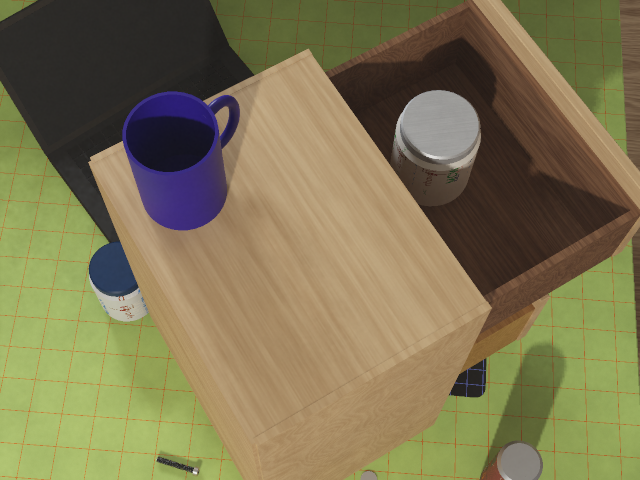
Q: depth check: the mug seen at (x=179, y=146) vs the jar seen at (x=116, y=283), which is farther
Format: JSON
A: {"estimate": "jar"}
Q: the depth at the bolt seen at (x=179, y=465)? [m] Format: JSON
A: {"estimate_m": 1.29}
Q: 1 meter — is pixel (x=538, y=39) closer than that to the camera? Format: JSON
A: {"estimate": false}
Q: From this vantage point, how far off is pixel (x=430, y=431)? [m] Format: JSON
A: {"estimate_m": 1.32}
